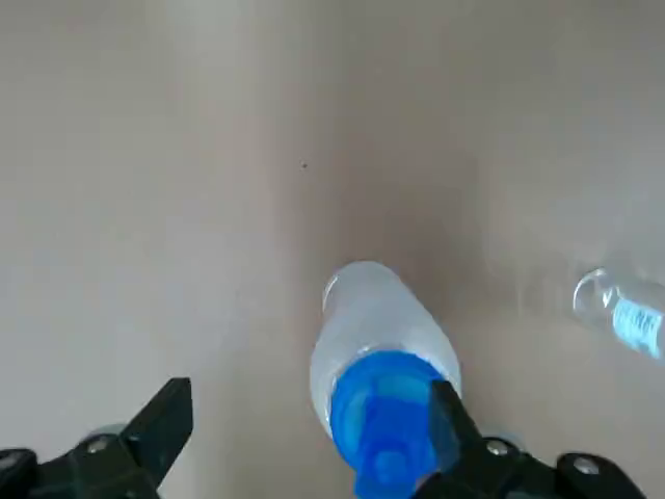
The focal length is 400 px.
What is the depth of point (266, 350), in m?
0.437
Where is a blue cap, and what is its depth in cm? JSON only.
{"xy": [379, 426], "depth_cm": 16.4}
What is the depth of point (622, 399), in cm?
43.9
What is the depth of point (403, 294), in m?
0.310
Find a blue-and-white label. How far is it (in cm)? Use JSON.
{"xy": [636, 322], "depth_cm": 33.5}
